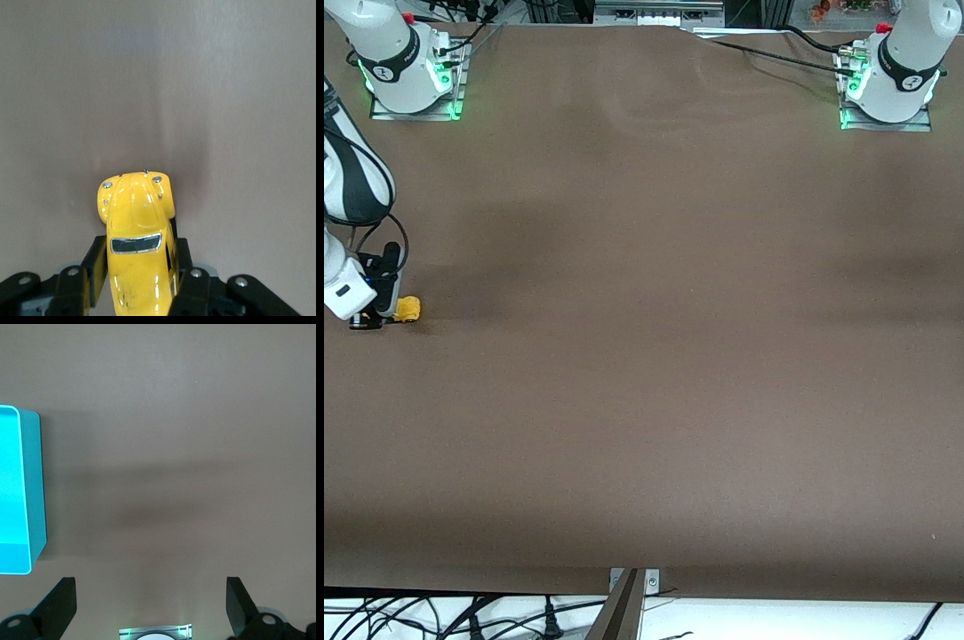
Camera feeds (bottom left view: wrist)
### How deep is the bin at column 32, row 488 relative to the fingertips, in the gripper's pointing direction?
The bin at column 32, row 488 is 32.2 centimetres ahead.

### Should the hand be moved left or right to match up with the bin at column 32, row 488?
Left, that's it.

